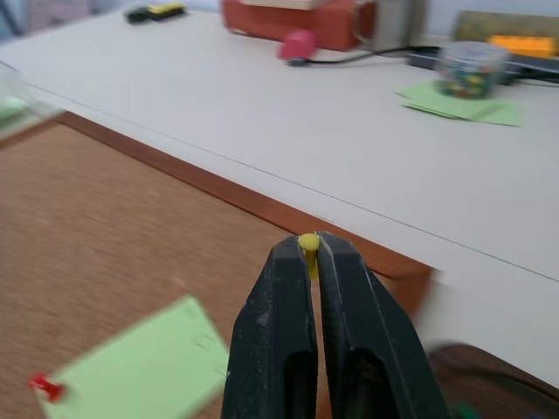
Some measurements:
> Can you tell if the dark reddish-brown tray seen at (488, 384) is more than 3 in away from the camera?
yes
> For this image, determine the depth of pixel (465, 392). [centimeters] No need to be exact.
Somewhere near 14 cm.
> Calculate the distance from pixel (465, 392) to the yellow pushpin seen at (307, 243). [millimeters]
approx 102 mm
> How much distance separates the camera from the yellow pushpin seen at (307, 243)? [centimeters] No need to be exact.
Maybe 9 cm.
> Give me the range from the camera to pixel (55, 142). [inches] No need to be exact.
I'd say 13 in.
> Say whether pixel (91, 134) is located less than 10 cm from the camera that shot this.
no
